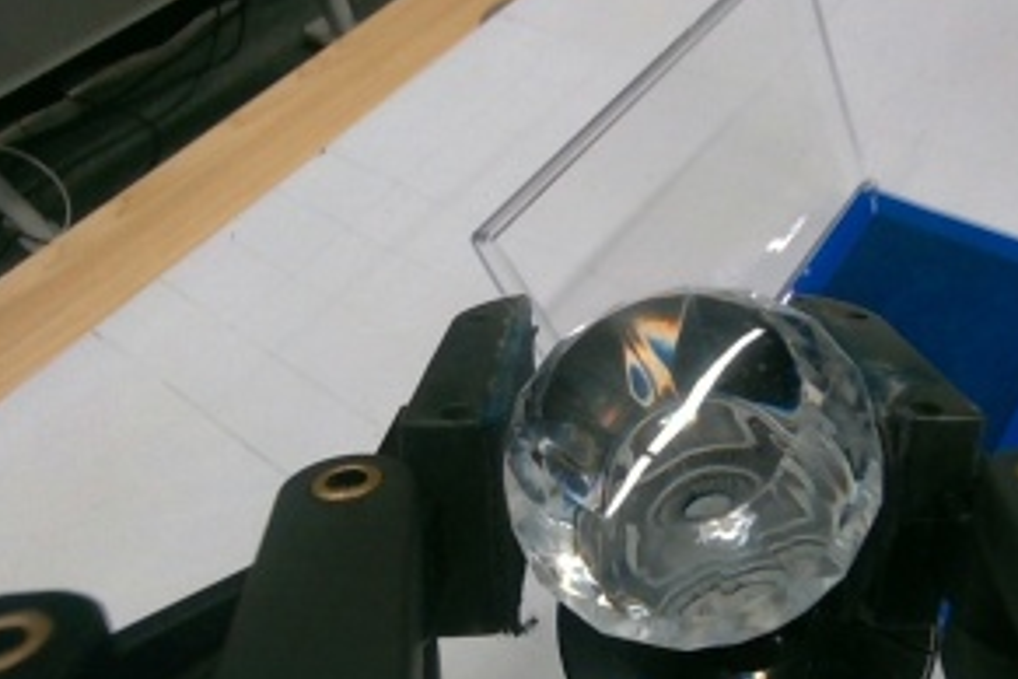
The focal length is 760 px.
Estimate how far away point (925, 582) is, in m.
0.09
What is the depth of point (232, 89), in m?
1.57
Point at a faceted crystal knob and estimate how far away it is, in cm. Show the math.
Position in the image: (729, 390)
Edge pixels: (508, 504), (877, 437)
Size in the image = sqrt((877 - 508)^2 + (504 - 437)^2) = 375 px
Actual size ≈ 4.2 cm
Distance from the camera = focal length * actual size / size in the image = 760 * 4.2 / 375 = 8.5 cm
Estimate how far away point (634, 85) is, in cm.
18.8
